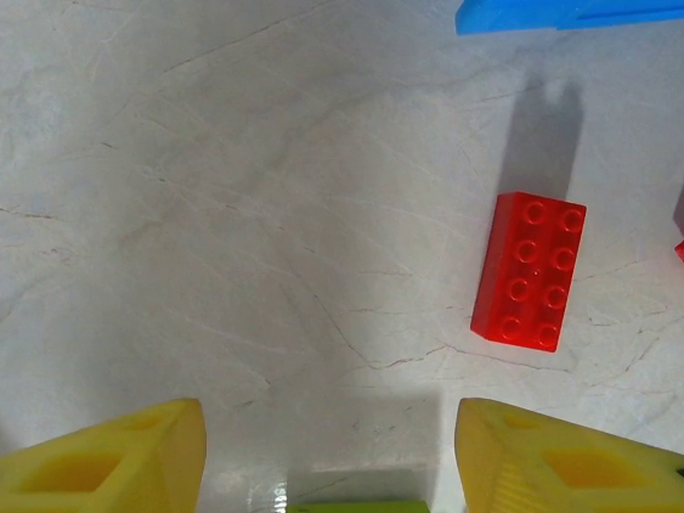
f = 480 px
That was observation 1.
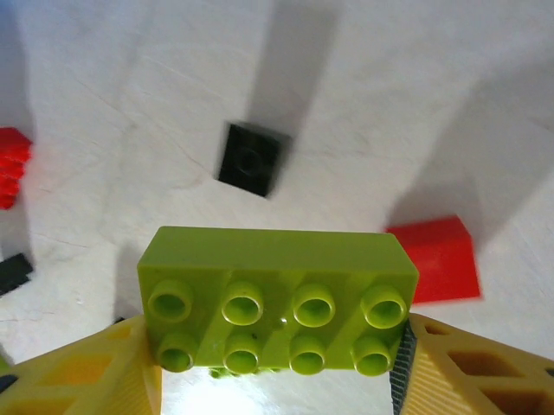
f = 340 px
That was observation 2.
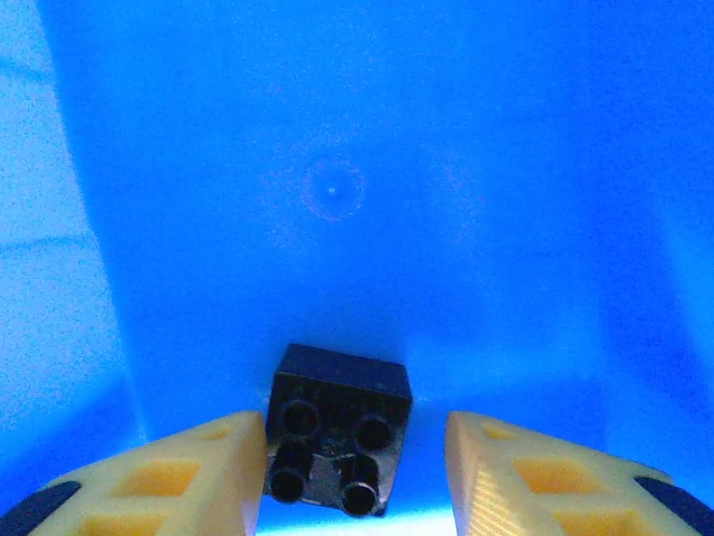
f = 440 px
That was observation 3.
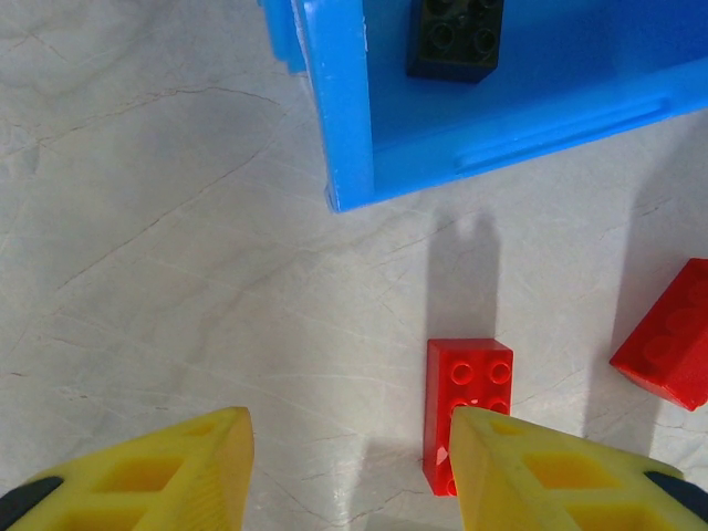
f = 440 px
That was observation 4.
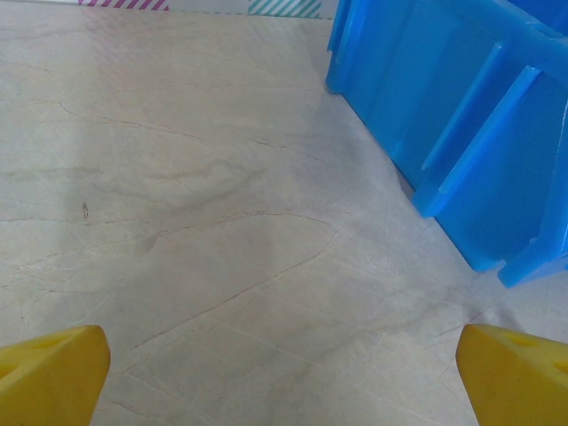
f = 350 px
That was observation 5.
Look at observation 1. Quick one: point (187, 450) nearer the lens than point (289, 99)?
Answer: yes
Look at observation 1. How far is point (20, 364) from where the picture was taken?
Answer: Its depth is about 20.5 cm.
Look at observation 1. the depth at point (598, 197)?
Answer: It's about 22.1 cm away.
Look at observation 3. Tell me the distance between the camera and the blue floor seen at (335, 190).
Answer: I'd say 10.7 cm.
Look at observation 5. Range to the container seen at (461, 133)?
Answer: 17.6 cm, roughly.
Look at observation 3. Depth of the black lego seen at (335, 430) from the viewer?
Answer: Roughly 9.6 cm.
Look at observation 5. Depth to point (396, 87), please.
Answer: Point (396, 87) sits about 22.5 cm away.
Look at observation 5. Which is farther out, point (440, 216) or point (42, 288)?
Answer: Point (440, 216), I'd say.
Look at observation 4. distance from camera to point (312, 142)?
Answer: Maybe 18.1 cm.
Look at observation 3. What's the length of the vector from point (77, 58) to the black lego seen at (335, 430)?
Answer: Looks like 10.6 cm.
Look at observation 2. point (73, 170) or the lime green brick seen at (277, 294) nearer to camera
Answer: The lime green brick seen at (277, 294) is nearer.
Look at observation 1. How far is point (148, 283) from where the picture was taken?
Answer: The camera is 20.7 cm from point (148, 283).
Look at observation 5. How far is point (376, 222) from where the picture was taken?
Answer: Roughly 21.0 cm from the viewpoint.
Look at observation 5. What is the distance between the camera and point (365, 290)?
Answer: Maybe 17.8 cm.
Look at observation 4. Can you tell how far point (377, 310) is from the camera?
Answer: 19.1 cm or so.
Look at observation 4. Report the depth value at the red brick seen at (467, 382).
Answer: Approximately 17.3 cm.
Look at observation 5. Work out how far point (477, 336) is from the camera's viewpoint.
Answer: Roughly 8.4 cm from the viewpoint.
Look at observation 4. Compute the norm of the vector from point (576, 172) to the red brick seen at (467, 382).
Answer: My estimate is 10.7 cm.
